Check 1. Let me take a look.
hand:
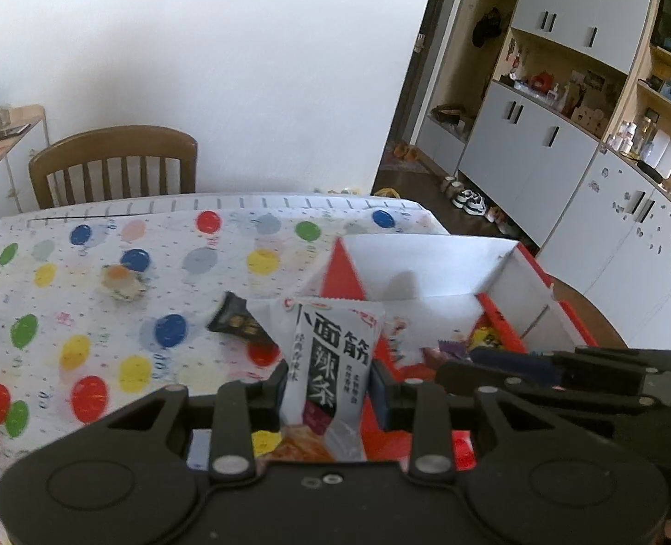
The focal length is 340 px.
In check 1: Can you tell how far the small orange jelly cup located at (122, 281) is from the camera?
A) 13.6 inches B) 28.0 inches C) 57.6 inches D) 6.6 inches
A
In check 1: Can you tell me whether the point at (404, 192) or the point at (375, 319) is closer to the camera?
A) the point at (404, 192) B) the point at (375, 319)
B
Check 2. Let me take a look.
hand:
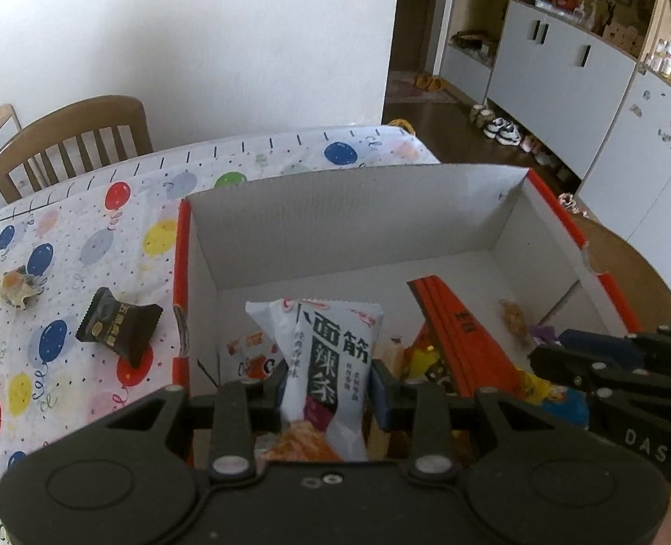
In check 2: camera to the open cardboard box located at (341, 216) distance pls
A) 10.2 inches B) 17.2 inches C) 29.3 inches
A
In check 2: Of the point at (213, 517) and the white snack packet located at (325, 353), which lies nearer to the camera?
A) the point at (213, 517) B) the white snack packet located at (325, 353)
A
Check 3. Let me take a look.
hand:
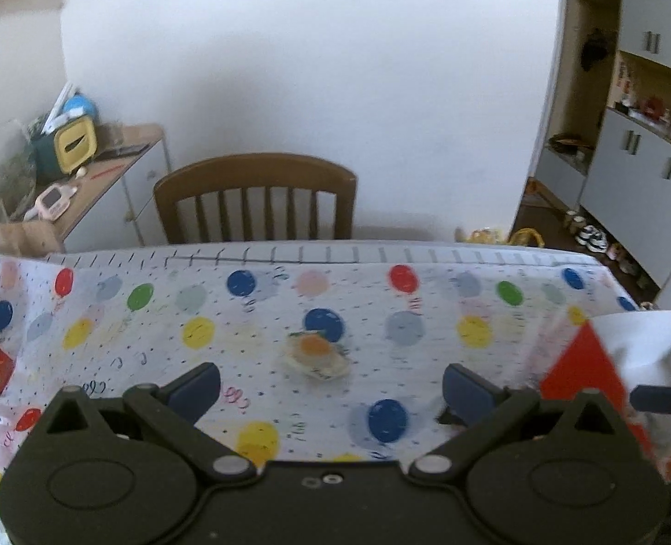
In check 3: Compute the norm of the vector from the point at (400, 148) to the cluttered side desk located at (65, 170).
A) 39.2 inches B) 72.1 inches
A
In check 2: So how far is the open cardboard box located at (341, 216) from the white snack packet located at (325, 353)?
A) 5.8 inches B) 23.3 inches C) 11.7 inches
A
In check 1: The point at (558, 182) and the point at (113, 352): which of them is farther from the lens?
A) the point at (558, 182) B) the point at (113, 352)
A
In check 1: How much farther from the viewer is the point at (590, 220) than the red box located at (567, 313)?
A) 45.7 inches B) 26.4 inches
A
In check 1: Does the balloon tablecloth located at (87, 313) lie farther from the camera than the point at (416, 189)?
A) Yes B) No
B
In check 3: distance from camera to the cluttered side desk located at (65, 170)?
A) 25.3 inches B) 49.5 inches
A
